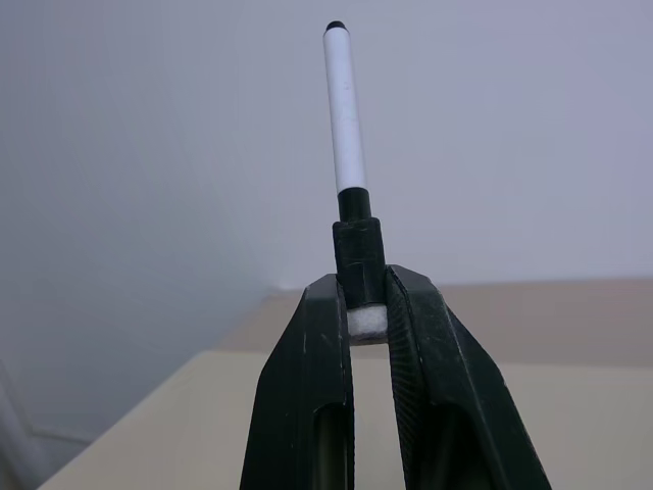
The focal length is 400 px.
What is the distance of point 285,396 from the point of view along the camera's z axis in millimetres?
61

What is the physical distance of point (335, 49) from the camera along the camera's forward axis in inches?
4.38

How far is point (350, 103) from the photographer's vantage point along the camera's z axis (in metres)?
0.108

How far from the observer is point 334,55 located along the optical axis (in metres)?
0.111

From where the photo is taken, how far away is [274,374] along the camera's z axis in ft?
0.212

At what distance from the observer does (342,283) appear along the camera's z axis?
0.095 m

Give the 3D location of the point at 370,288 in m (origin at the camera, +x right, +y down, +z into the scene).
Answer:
(0.010, 0.010, 0.094)

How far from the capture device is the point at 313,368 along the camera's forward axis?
6.4cm

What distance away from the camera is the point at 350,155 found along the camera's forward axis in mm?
106

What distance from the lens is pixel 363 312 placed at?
0.303 feet
